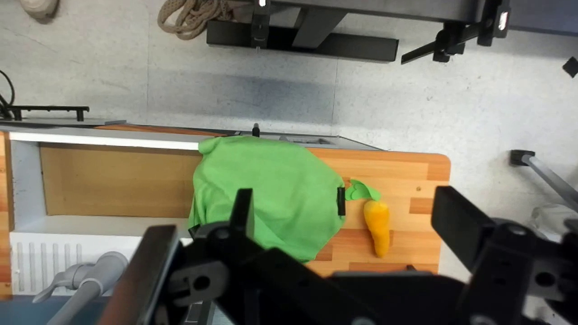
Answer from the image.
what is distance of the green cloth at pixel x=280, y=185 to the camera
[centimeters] approx. 55.6cm
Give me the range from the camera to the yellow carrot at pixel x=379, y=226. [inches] approx. 21.3in
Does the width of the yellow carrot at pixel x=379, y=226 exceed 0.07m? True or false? false
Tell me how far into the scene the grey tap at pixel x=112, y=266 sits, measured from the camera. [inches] approx. 21.4in
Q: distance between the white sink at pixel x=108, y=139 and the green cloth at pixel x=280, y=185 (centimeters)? approx. 29.4cm
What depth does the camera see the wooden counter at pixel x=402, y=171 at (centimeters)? approx. 57.1cm
